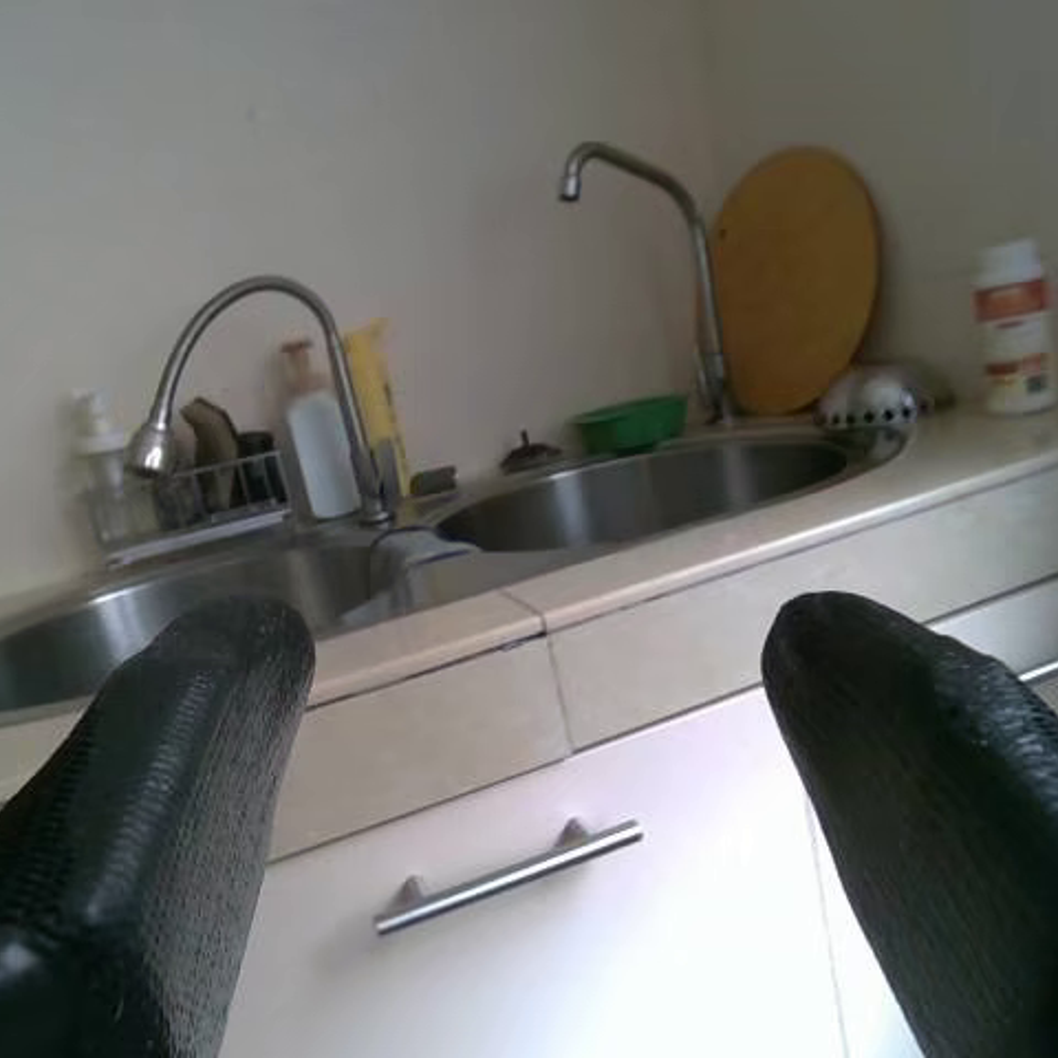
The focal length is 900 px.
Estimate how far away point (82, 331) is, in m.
0.89
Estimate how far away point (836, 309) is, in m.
0.90
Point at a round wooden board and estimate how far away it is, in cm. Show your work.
Pixel: (796, 276)
Edge pixels: (797, 148), (797, 411)
Apparent span = 411 - 148 = 263 px
Real span ≈ 27.1 cm
Depth = focal length · real span / apparent span = 900 · 27.1 / 263 = 92.7 cm
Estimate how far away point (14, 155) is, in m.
0.86
